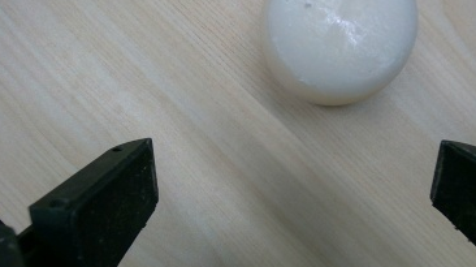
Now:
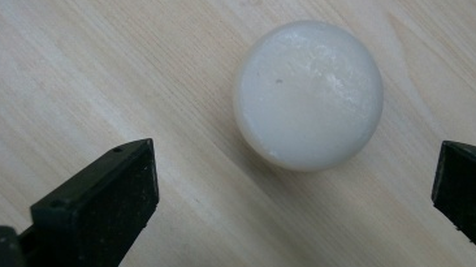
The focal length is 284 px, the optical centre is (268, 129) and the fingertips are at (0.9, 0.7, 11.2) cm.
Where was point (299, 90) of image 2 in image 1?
[328, 15]
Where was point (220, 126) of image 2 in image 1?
[248, 70]
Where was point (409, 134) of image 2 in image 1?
[444, 74]
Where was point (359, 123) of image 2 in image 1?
[392, 46]
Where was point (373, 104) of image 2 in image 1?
[406, 30]
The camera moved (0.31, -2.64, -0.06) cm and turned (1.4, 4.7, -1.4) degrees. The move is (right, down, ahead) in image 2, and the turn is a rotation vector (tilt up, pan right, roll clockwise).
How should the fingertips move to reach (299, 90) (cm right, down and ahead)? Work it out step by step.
In image 1: (328, 15)
Lens distortion: small
Corrected for the turn = (328, 15) rotated by (-1.4, -4.7, 1.4) degrees = (306, 26)
Disparity in y = 26 - 90 = -64 px
Pixels from centre = 26 - 129 = -103 px
Depth = (focal length × move down - pixels from centre × move ahead) / disparity = (284 × (-2.64) - (-103) × (-0.06)) / (-64) = (-749.76 - 6.18) / (-64) = -755.94 / (-64) = 11.8 cm
Right of the camera = (x - centre x) × depth / focal length = (299 - 268) × 11.8 / 284 = 1.3 cm
Down from the camera = (y - centre y) × depth / focal length = (90 - 129) × 11.8 / 284 = -1.6 cm
Offset = (right, down, depth) - fingertips = (1.3, -1.6, 11.8) - (0.9, 0.7, 11.2) = (0.4, -2.3, 0.6) cm
Is that point where the fingertips would close? no
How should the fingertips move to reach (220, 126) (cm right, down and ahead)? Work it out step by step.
In image 1: (248, 70)
Lens distortion: small
Corrected for the turn = (248, 70) rotated by (-1.4, -4.7, 1.4) degrees = (226, 76)
Disparity in y = 76 - 126 = -50 px
Pixels from centre = 76 - 129 = -53 px
Depth = (focal length × move down - pixels from centre × move ahead) / disparity = (284 × (-2.64) - (-53) × (-0.06)) / (-50) = (-749.76 - 3.18) / (-50) = -752.94 / (-50) = 15.1 cm
Right of the camera = (x - centre x) × depth / focal length = (220 - 268) × 15.1 / 284 = -2.6 cm
Down from the camera = (y - centre y) × depth / focal length = (126 - 129) × 15.1 / 284 = -0.2 cm
Offset = (right, down, depth) - fingertips = (-2.6, -0.2, 15.1) - (0.9, 0.7, 11.2) = (-3.5, -0.9, 3.9) cm
Is that point where the fingertips would close? no
